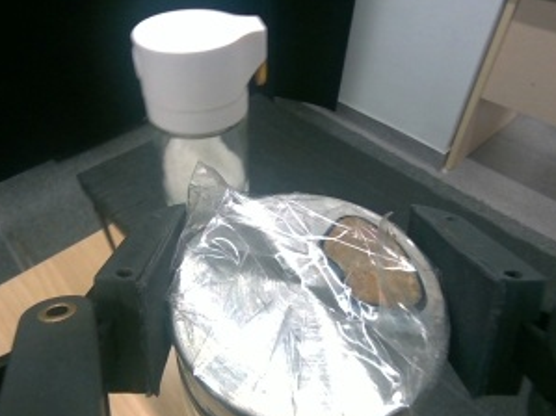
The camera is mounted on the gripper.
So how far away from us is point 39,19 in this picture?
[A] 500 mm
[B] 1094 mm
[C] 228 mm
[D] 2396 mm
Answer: B
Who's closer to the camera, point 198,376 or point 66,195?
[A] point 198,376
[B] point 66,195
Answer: A
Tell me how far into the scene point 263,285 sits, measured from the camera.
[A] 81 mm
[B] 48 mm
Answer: A
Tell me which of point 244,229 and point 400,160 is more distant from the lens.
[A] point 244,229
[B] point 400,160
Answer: B
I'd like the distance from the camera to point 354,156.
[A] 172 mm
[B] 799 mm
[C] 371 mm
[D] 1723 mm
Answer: C
